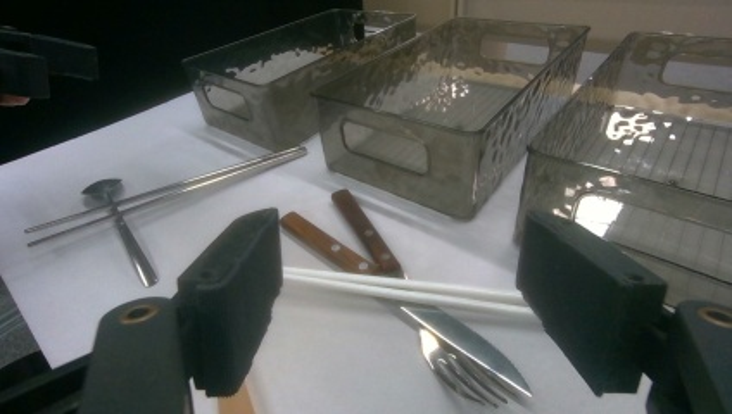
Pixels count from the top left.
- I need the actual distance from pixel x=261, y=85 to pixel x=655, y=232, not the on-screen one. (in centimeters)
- 33.2 cm
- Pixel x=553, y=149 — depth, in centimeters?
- 25.9 cm
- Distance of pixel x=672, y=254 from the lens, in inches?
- 9.4 in
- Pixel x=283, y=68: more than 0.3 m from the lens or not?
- yes
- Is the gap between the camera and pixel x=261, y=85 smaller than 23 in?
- yes
